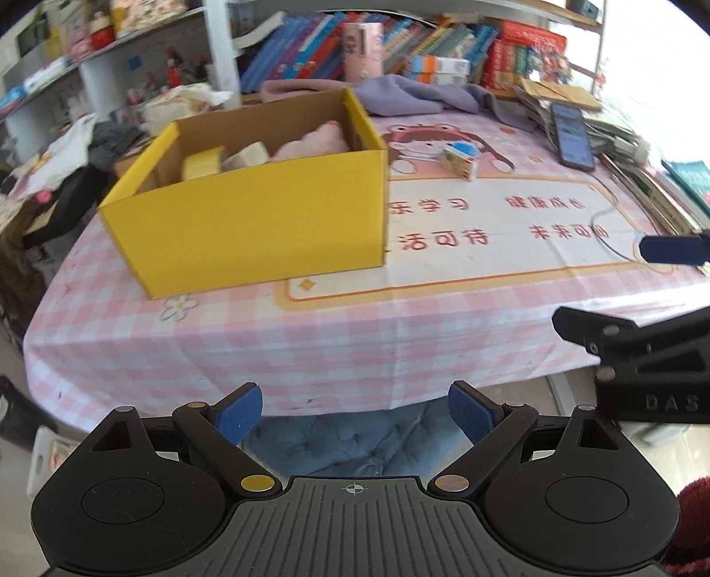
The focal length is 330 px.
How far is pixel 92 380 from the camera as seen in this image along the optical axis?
32.0 centimetres

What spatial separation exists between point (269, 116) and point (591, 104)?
651 mm

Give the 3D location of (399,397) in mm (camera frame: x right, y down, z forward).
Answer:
(51, 110, 392)

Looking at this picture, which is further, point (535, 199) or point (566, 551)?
point (535, 199)

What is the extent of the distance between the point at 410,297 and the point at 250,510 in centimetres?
24.9

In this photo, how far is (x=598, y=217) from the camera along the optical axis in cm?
37.3

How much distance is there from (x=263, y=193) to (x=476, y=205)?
0.265 metres

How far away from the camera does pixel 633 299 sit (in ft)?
0.923

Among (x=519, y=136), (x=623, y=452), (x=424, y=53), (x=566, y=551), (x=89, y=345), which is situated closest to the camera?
(x=566, y=551)

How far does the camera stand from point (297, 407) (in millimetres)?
392

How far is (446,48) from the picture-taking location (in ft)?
1.989

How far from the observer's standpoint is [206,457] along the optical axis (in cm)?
6.6

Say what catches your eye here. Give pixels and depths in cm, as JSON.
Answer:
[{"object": "yellow box", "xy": [249, 221], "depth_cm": 24.6}, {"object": "table", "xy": [310, 337], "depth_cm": 27.9}]

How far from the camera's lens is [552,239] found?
1.107 ft

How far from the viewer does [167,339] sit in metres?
0.270

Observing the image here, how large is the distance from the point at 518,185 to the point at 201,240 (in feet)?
1.366

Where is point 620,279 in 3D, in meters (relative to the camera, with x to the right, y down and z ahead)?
(0.305, -0.031, 0.295)

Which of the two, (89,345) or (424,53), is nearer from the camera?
(89,345)
